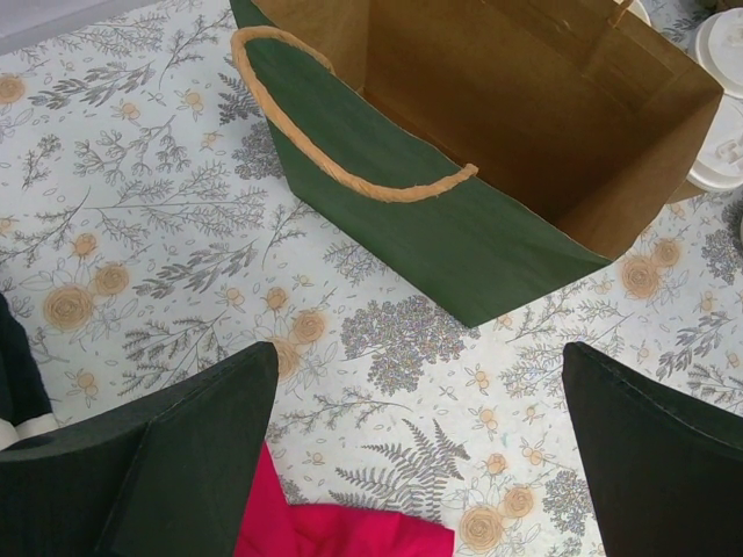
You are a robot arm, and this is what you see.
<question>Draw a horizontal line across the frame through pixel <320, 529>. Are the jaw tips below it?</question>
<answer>No</answer>
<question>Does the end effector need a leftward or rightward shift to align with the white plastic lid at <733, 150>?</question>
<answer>Right</answer>
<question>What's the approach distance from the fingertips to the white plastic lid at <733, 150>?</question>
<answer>28.7cm</answer>
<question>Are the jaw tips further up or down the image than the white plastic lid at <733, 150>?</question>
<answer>Down</answer>
